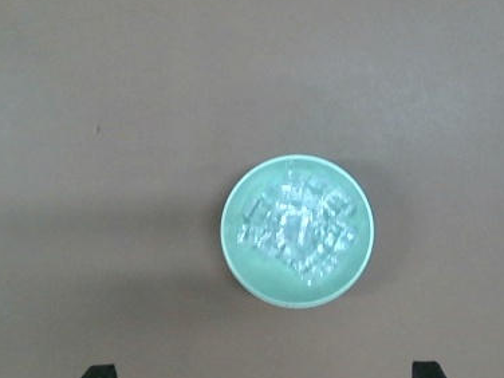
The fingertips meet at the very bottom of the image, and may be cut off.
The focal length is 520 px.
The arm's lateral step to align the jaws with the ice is 1.3 cm to the right.
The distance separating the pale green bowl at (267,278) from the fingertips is 31.5 cm.
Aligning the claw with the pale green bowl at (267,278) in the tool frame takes 1.6 cm to the left and 6.1 cm down.
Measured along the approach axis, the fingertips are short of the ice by 31.6 cm.
